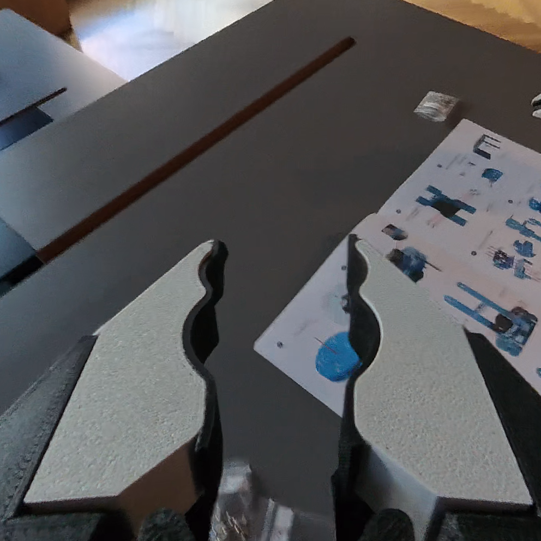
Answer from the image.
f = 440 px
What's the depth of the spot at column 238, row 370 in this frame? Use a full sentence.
The range from the camera to the spot at column 238, row 370 is 14.9 in.
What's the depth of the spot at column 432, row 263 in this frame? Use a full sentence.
The range from the camera to the spot at column 432, row 263 is 16.8 in.
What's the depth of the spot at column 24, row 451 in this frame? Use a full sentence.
The range from the camera to the spot at column 24, row 451 is 2.8 in.
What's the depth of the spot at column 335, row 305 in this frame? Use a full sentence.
The range from the camera to the spot at column 335, row 305 is 15.8 in.
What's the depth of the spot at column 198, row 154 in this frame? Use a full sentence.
The range from the camera to the spot at column 198, row 154 is 21.8 in.
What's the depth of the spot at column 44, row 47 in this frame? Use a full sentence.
The range from the camera to the spot at column 44, row 47 is 62.7 in.
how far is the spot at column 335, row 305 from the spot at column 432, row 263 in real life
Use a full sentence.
As the crow flies, the spot at column 432, row 263 to the spot at column 335, row 305 is 4.3 in.
